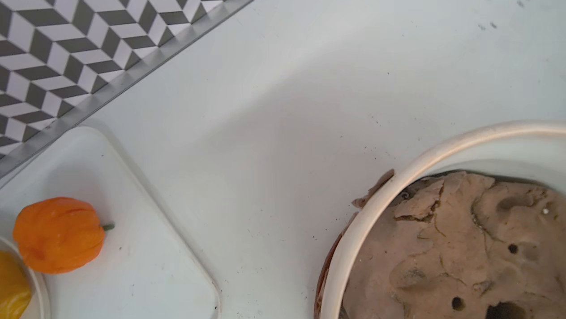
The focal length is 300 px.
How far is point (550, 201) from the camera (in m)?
0.17
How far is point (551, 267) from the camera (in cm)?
16.8
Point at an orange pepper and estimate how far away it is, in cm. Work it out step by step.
Location: (57, 225)
Edges: (50, 199), (77, 268)
Size in the image = sqrt((77 - 50)^2 + (268 - 199)^2) = 74 px
Real size: about 6.3 cm
Depth = focal length * real size / size in the image = 300 * 6.3 / 74 = 25.5 cm
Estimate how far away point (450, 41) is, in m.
0.32
